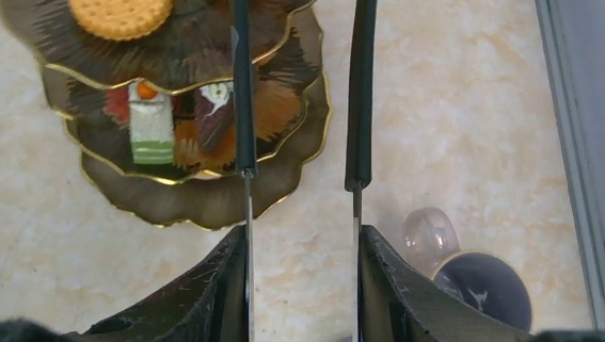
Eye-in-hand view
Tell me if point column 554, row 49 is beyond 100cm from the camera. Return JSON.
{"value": false}
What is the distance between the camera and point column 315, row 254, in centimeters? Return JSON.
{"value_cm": 45.2}
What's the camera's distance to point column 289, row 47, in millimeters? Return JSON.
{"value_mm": 343}
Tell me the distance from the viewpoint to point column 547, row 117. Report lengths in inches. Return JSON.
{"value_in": 20.5}
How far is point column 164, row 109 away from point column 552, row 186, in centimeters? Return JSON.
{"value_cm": 41.6}
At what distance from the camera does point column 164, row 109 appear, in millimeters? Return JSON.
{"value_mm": 309}
